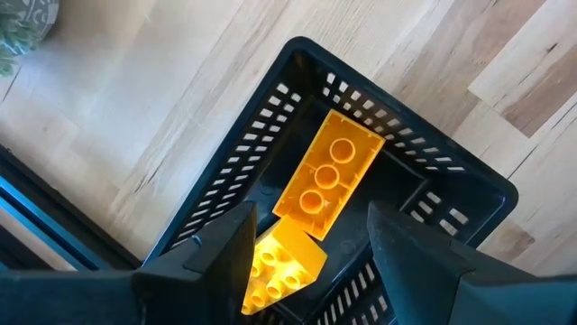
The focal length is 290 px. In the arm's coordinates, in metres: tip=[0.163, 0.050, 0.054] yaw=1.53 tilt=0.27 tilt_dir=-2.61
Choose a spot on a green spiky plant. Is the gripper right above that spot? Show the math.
Green spiky plant: pixel (19, 35)
Where the gripper would land: (323, 190)
Gap right in the image ≈ -0.153 m
Gap up in the image ≈ 0.081 m
Image right, in the arm's axes = (cos(yaw), sin(yaw)) = (cos(1.53), sin(1.53)) = (0.041, 0.999)
Image up, in the arm's axes = (-sin(yaw), cos(yaw)) = (-0.999, 0.041)
Move = gap right * image right + gap up * image up = -0.153 * (0.041, 0.999) + 0.081 * (-0.999, 0.041) = (-0.087, -0.150) m
New position = tip + move = (0.163, 0.050) + (-0.087, -0.150) = (0.076, -0.100) m
Length of the move = sqrt((-0.087)^2 + (-0.150)^2) = 0.173 m
Lined up (within 0.02 m)? 0.173 >= 0.02, so no
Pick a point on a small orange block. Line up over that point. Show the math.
Small orange block: pixel (345, 147)
Where the gripper would land: (323, 190)
Gap right in the image ≈ 0.012 m
Gap up in the image ≈ 0.024 m
Image right, in the arm's axes = (cos(yaw), sin(yaw)) = (cos(1.53), sin(1.53)) = (0.041, 0.999)
Image up, in the arm's axes = (-sin(yaw), cos(yaw)) = (-0.999, 0.041)
Move = gap right * image right + gap up * image up = 0.012 * (0.041, 0.999) + 0.024 * (-0.999, 0.041) = (-0.023, 0.013) m
New position = tip + move = (0.163, 0.050) + (-0.023, 0.013) = (0.140, 0.063) m
Length of the move = sqrt((-0.023)^2 + 0.013^2) = 0.026 m
Lined up before the move (within 0.02 m)? 0.026 >= 0.02, so no
